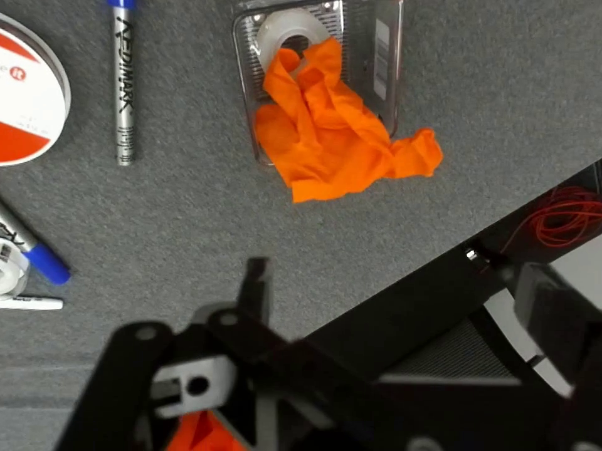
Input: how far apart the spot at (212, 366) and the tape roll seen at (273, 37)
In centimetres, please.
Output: 27.2 centimetres
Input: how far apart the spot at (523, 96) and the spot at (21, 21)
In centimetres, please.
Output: 40.2 centimetres
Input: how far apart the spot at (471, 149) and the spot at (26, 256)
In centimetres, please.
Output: 41.2 centimetres
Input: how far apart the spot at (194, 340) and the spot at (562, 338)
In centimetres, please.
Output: 10.4 centimetres
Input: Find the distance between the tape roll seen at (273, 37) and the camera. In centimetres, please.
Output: 32.6 centimetres
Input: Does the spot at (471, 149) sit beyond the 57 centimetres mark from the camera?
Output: no
